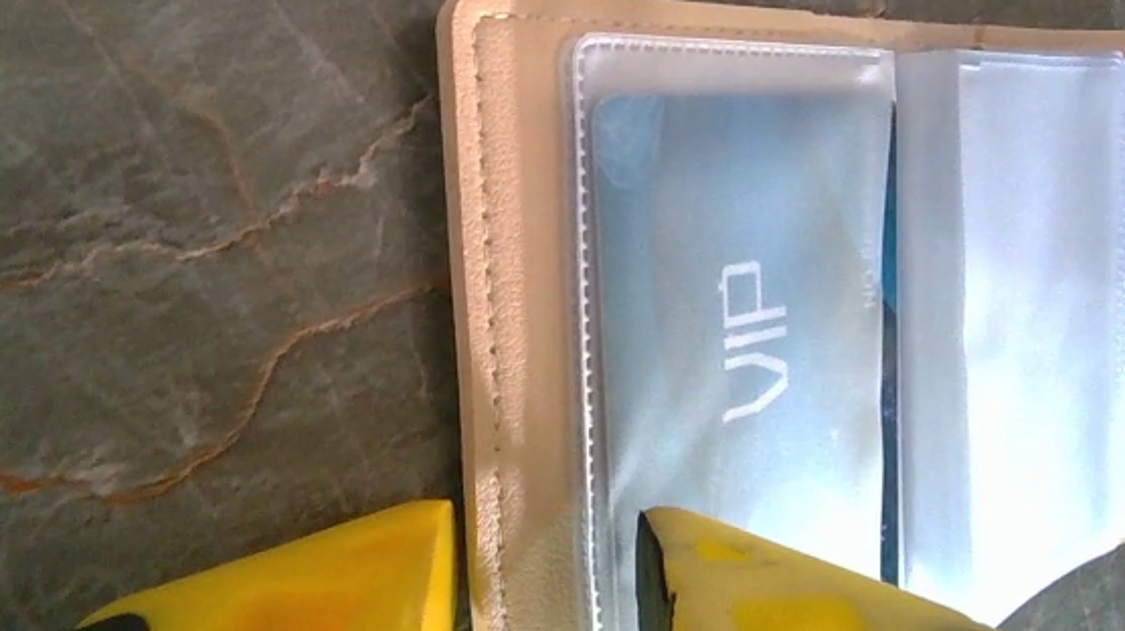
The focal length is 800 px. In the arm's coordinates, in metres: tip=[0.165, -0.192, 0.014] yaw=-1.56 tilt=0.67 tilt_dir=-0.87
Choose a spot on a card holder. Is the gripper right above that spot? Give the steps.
Card holder: pixel (555, 322)
Spot straight below the gripper: (540, 553)
Error right in the image ≈ 0.001 m
Error up in the image ≈ 0.028 m
Image right, in the arm's axes = (cos(yaw), sin(yaw)) = (cos(-1.56), sin(-1.56)) = (0.011, -1.000)
Image up, in the arm's axes = (-sin(yaw), cos(yaw)) = (1.000, 0.011)
Move = error right * image right + error up * image up = 0.001 * (0.011, -1.000) + 0.028 * (1.000, 0.011) = (0.028, -0.001) m
New position = tip + move = (0.165, -0.192) + (0.028, -0.001) = (0.193, -0.193) m
Distance to move = sqrt(0.028^2 + (-0.001)^2) = 0.028 m
Lined up (within 0.02 m)? 0.028 >= 0.02, so no
